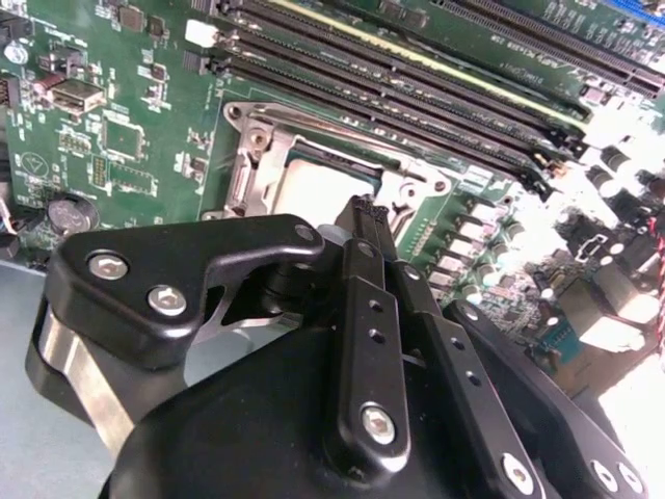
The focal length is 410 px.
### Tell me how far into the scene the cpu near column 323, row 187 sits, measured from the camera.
18.0 cm

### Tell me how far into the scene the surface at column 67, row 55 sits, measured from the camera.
15.4 cm

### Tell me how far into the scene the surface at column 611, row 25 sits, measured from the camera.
14.5 cm

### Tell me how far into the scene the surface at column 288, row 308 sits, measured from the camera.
11.1 cm

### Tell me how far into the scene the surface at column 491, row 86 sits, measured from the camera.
12.8 cm

